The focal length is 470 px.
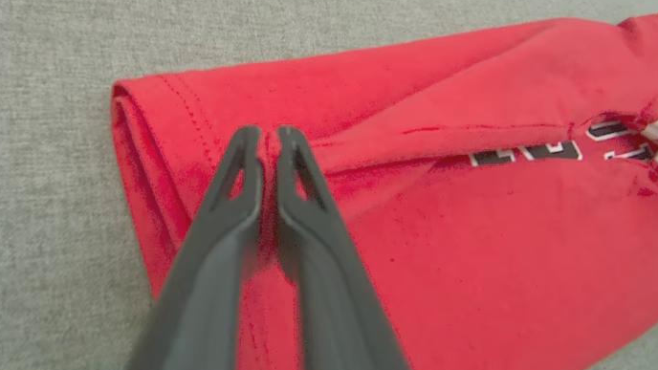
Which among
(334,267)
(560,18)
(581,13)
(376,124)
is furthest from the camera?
(581,13)

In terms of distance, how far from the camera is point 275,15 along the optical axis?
180 mm

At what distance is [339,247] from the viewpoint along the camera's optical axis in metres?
0.08

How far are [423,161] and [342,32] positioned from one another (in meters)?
0.06

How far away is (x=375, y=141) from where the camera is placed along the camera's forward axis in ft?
0.51

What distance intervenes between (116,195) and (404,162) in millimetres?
101

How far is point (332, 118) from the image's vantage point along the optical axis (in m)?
0.16

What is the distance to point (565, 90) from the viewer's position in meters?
0.24

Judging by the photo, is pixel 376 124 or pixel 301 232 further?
pixel 376 124

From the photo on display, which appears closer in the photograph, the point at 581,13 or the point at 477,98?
the point at 477,98

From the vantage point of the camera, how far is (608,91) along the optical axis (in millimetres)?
263

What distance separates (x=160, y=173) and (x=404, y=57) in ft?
0.38

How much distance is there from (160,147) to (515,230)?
154mm

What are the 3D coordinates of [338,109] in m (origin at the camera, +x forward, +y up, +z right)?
(0.167, 0.027, 0.003)

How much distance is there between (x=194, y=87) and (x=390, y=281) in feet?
0.30

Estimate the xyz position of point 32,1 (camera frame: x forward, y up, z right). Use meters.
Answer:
(0.128, 0.057, -0.093)

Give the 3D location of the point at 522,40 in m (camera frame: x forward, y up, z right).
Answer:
(0.247, 0.074, 0.098)

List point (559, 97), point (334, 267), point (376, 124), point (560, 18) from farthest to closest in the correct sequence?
point (560, 18), point (559, 97), point (376, 124), point (334, 267)

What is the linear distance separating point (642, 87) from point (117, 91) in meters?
0.28

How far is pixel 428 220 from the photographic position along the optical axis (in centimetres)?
18.7

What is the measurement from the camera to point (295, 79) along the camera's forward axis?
0.16m

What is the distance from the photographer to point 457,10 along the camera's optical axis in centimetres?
25.1

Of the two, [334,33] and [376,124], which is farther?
[334,33]
